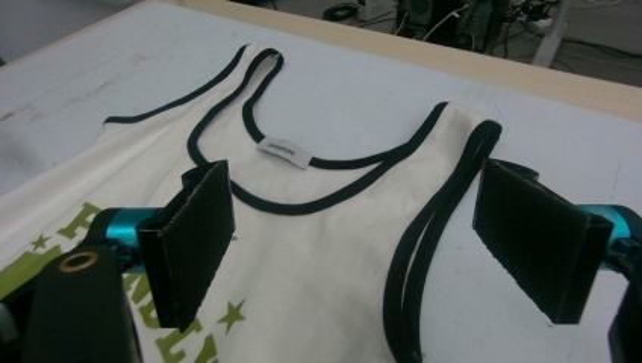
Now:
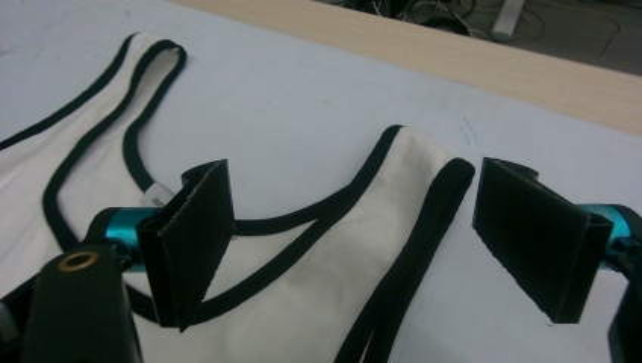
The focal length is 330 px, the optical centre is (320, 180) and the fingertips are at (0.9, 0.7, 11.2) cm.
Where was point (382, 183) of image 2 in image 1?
[434, 139]
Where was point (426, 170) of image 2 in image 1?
[466, 128]
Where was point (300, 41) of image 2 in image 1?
[368, 54]
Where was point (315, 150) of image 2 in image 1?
[382, 121]
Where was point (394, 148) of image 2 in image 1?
[443, 116]
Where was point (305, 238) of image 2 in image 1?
[376, 171]
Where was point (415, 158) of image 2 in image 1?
[458, 121]
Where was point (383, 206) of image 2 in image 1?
[434, 153]
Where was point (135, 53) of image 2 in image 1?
[248, 56]
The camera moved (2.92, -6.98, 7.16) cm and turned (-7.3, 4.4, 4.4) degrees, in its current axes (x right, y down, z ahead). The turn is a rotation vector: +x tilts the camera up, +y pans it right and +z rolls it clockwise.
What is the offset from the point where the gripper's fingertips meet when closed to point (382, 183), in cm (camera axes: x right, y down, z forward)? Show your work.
Match in image 1: (434, 139)
Lens distortion: small
With the camera's turn undone = (434, 139) rotated by (7.3, -4.4, -4.4) degrees = (404, 89)
Disparity in y = 89 - 183 = -94 px
Pixels from centre = 89 - 180 = -91 px
Depth = (focal length * move down - pixels from centre * move ahead) / disparity = (330 * (-6.98) - (-91) * 7.16) / (-94) = (-2303.4 - (-651.56)) / (-94) = -1651.84 / (-94) = 17.6 cm
Right of the camera = (x - centre x) * depth / focal length = (382 - 320) * 17.6 / 330 = 3.3 cm
Down from the camera = (y - centre y) * depth / focal length = (183 - 180) * 17.6 / 330 = 0.2 cm
Offset = (right, down, depth) - fingertips = (3.3, 0.2, 17.6) - (0.9, 0.7, 11.2) = (2.4, -0.5, 6.4) cm
Would the fingertips close on that exact spot? no
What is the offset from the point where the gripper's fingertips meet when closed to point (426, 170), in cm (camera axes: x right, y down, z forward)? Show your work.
Match in image 1: (466, 128)
Lens distortion: small
With the camera's turn undone = (466, 128) rotated by (7.3, -4.4, -4.4) degrees = (435, 76)
Disparity in y = 76 - 170 = -94 px
Pixels from centre = 76 - 180 = -104 px
Depth = (focal length * move down - pixels from centre * move ahead) / disparity = (330 * (-6.98) - (-104) * 7.16) / (-94) = (-2303.4 - (-744.64)) / (-94) = -1558.76 / (-94) = 16.6 cm
Right of the camera = (x - centre x) * depth / focal length = (426 - 320) * 16.6 / 330 = 5.3 cm
Down from the camera = (y - centre y) * depth / focal length = (170 - 180) * 16.6 / 330 = -0.5 cm
Offset = (right, down, depth) - fingertips = (5.3, -0.5, 16.6) - (0.9, 0.7, 11.2) = (4.4, -1.2, 5.4) cm
Would the fingertips close on that exact spot? no
